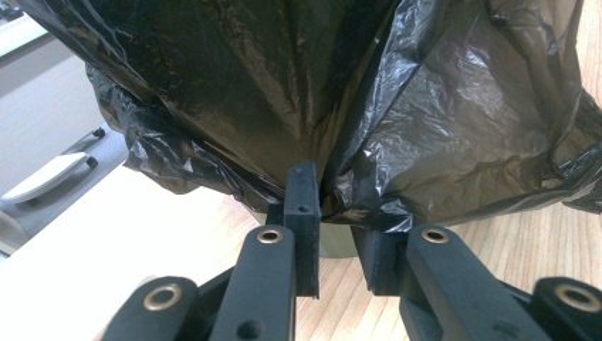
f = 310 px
Prompt: Can you tell me which is farther away, pixel (x=464, y=97) or pixel (x=30, y=321)? Answer in a sentence.
Response: Measured from the camera, the farther of pixel (x=464, y=97) and pixel (x=30, y=321) is pixel (x=30, y=321).

Prompt: Estimate the distance between the camera and pixel (x=27, y=317). (in cm) Answer in a sentence.
Response: Relative to the camera, pixel (x=27, y=317) sits at a depth of 25.7 cm.

Prompt: Pixel (x=141, y=108) from pixel (x=27, y=317), distance? (in cm) Tell me briefly.
Response: Pixel (x=141, y=108) and pixel (x=27, y=317) sit about 26.7 cm from each other.

Prompt: Estimate depth: pixel (x=141, y=108). (in cm) Tell me briefly.
Response: The picture puts pixel (x=141, y=108) at a depth of 11.3 cm.

Prompt: camera to pixel (x=40, y=103) distance pls
(in cm) Tell me briefly.
Response: The depth of pixel (x=40, y=103) is 111.9 cm.

Prompt: How much is the distance from pixel (x=43, y=122) to pixel (x=526, y=235)? (in cm) Tell me briefly.
Response: Pixel (x=43, y=122) and pixel (x=526, y=235) sit about 147.7 cm from each other.

Prompt: Determine whether pixel (x=43, y=122) is positioned at a distance of less than 240 cm from the camera. (yes/no)
Response: Yes

Prompt: What's the camera's distance to pixel (x=526, y=235)? (in cm) Tell me briefly.
Response: The z-distance from the camera to pixel (x=526, y=235) is 18.2 cm.

